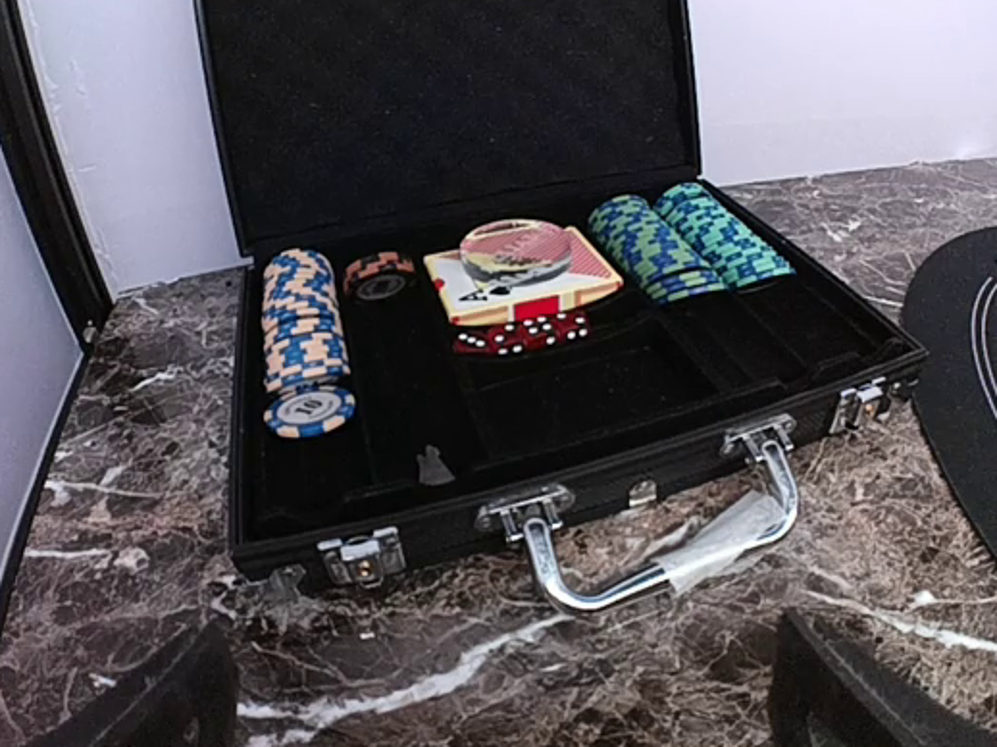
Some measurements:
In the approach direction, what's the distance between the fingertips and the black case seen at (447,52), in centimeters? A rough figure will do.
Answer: Roughly 33 cm.
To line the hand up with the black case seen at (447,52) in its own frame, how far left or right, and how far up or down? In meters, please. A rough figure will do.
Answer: You'd move 0.03 m left and 0.08 m up.
